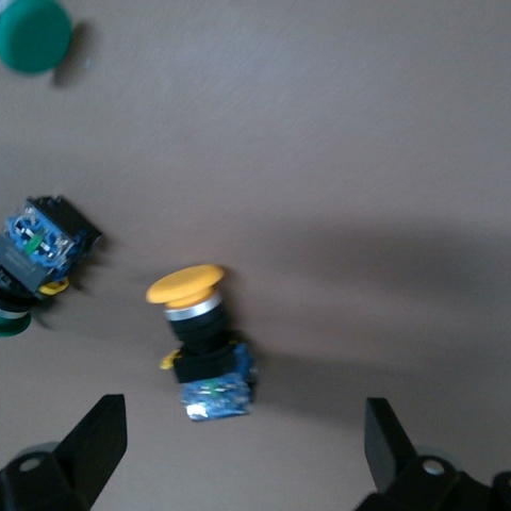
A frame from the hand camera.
Please estimate the real-world length of the yellow button at pixel (190,286), taking its longest visible dimension. In centimeters, please.

4

